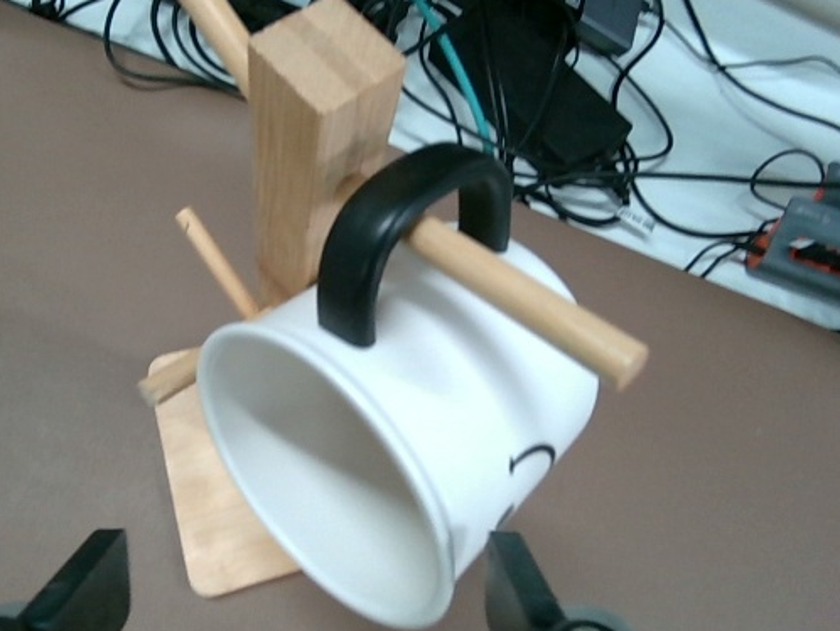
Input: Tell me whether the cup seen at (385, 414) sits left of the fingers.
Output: No
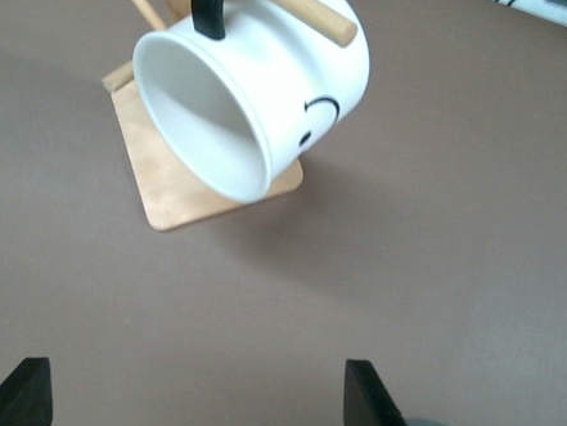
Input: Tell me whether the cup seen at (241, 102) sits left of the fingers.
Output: No
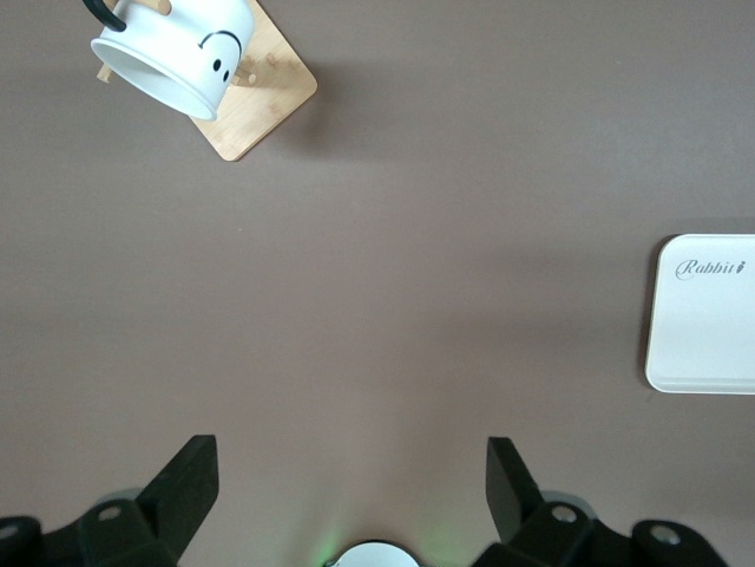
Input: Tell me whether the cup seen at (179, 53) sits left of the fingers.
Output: Yes
